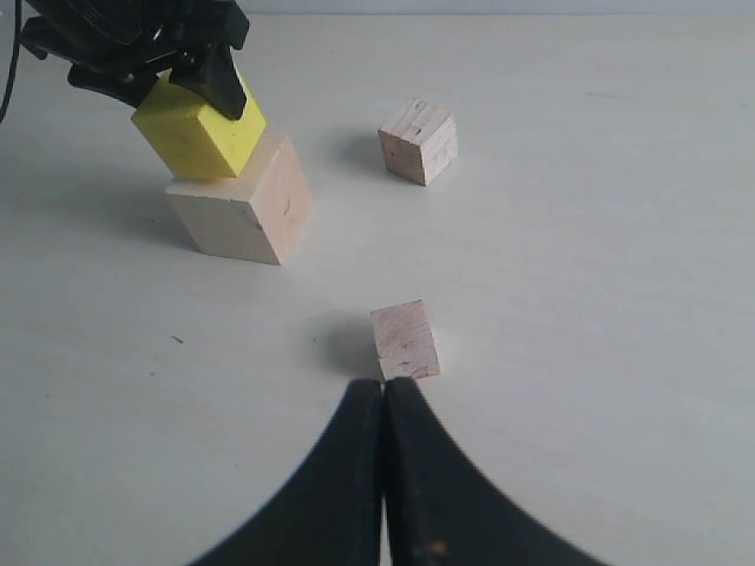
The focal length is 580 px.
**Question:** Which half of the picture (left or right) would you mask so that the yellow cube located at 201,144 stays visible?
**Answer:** Right.

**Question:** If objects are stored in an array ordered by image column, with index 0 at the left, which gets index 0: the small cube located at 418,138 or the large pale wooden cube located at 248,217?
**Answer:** The large pale wooden cube.

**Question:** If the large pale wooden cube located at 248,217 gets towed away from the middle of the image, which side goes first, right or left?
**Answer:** Left.

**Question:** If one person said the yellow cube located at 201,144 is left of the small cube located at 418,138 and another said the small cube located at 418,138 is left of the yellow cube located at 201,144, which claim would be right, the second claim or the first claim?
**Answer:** The first claim.

